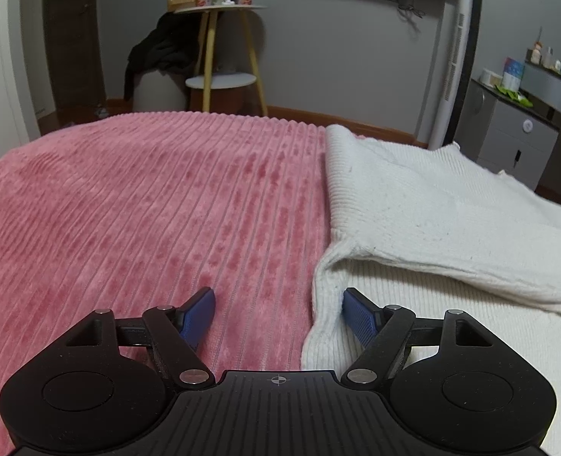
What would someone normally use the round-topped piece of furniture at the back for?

setting things on

Does the white ribbed knit sweater at (440,217) fall at a range of less than 50 centimetres from the camera? (Y/N)

Y

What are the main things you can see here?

pink ribbed cover, white garment or cloth, round table, grey cabinet, black gripper

The surface at (308,199) is how far from the camera?

22.6 centimetres

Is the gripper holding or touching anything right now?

Its right finger appears to be against the white fabric, but nothing is clearly gripped between the two fingers.

Is the yellow-legged side table at (209,53) less than 220 centimetres from the camera? (Y/N)

Y

